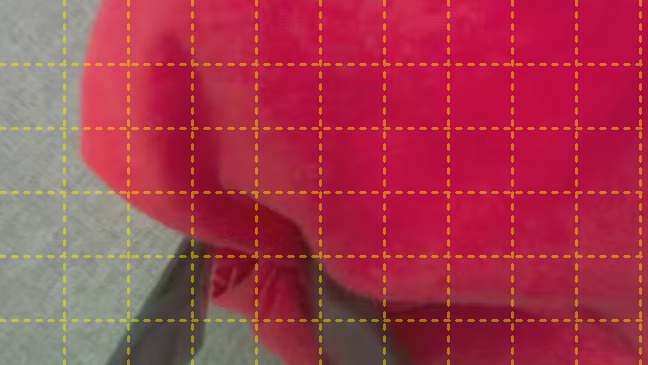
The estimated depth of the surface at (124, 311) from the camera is 11.2 centimeters.
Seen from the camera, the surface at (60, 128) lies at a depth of 12.4 centimeters.
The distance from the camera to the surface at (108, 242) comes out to 11.6 centimeters.
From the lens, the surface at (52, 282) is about 11.3 centimeters away.
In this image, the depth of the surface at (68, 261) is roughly 11.5 centimeters.
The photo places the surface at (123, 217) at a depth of 11.8 centimeters.
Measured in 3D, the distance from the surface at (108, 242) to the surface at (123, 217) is 0.9 centimeters.
